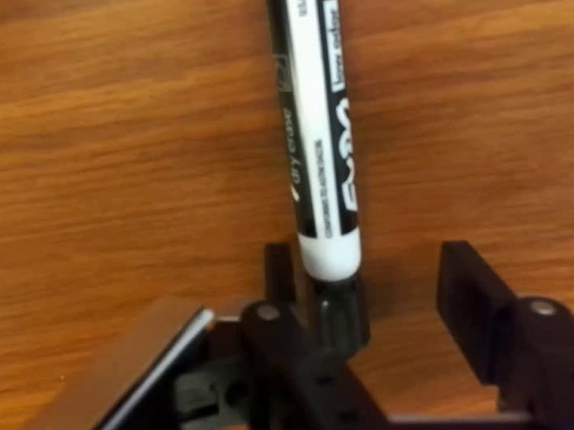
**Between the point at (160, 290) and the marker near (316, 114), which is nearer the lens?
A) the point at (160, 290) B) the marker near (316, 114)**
B

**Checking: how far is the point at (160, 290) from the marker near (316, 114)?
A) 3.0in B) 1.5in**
A

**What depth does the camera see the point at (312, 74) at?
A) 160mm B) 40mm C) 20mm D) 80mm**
A

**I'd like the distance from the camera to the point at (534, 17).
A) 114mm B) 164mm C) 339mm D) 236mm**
B

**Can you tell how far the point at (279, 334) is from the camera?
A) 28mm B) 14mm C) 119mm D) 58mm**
C

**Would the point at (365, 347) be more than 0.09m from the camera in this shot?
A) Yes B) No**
A

